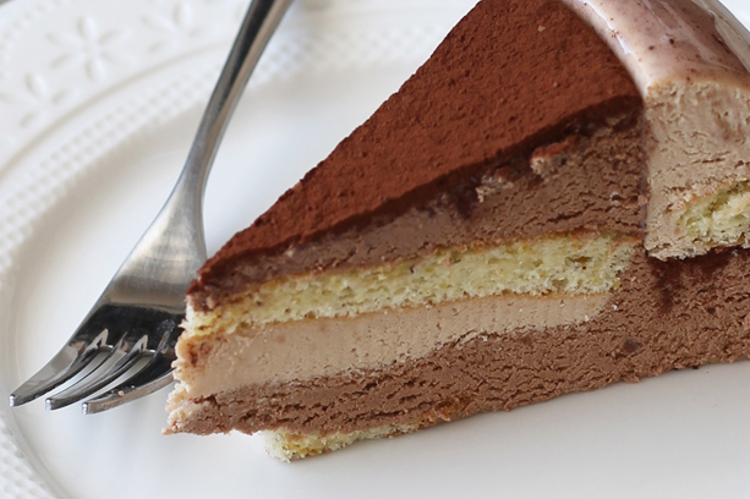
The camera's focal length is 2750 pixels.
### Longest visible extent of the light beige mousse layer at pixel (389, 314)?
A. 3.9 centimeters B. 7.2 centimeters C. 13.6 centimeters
B

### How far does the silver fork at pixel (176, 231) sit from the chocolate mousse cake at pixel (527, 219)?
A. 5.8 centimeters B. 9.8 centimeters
A

